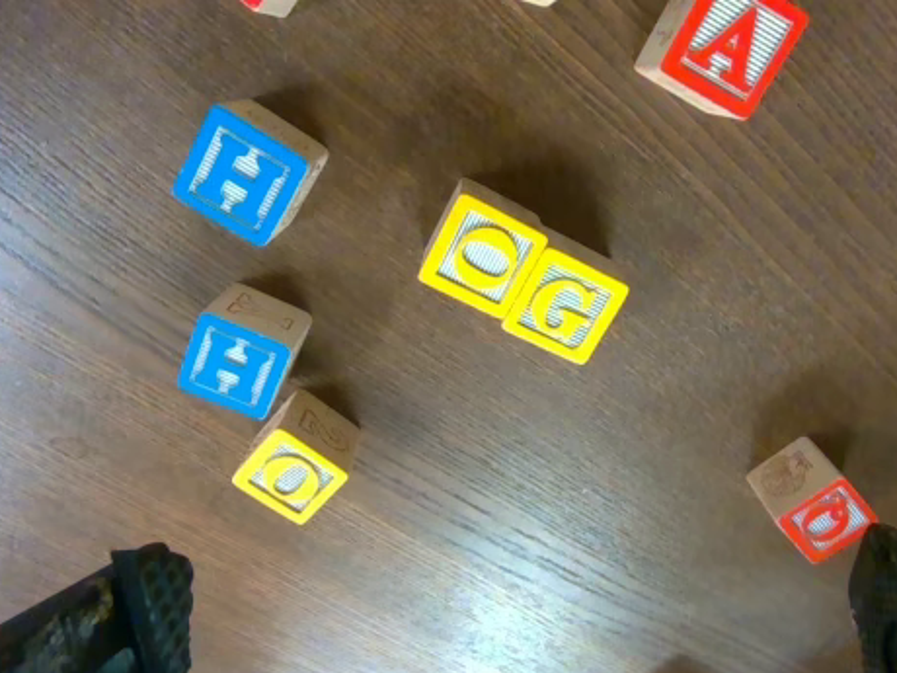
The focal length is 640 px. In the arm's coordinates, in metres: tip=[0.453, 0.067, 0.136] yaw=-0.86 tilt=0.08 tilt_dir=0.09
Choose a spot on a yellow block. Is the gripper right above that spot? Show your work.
Yellow block: at (568, 303)
Going straight down, the gripper lands at: (483, 319)
Offset right in the image ≈ 0.027 m
Offset up in the image ≈ 0.006 m
Image right, in the arm's axes = (cos(yaw), sin(yaw)) = (cos(-0.86), sin(-0.86)) = (0.652, -0.758)
Image up, in the arm's axes = (-sin(yaw), cos(yaw)) = (0.758, 0.652)
Move = offset right × image right + offset up × image up = 0.027 × (0.652, -0.758) + 0.006 × (0.758, 0.652) = (0.022, -0.017) m
Goal = tip + move = (0.453, 0.067) + (0.022, -0.017) = (0.475, 0.050) m
Length of the move = √(0.022² + (-0.017)²) = 0.028 m
Lined up (within 0.02 m)? 0.028 ≥ 0.02, so no
